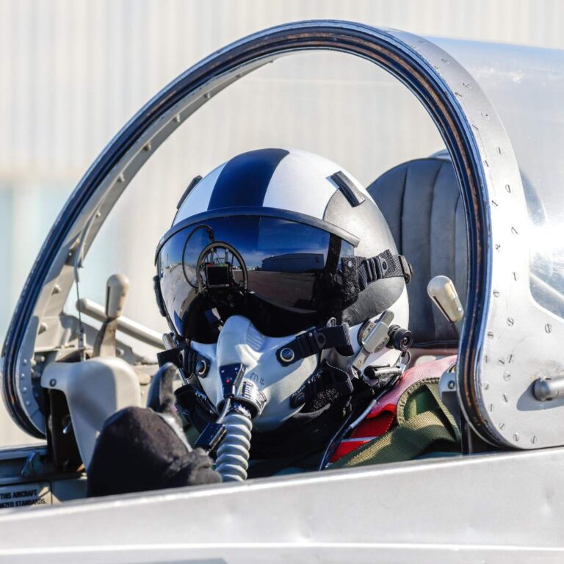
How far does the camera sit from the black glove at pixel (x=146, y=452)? Around 119.1 centimetres.
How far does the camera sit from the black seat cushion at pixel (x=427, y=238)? Around 187.3 centimetres.
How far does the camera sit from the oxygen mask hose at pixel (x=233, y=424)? Around 141.4 centimetres.
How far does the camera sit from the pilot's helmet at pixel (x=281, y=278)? Around 151.1 centimetres.
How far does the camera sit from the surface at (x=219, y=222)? Around 154.0 centimetres.
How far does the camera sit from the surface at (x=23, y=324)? Around 182.5 centimetres.
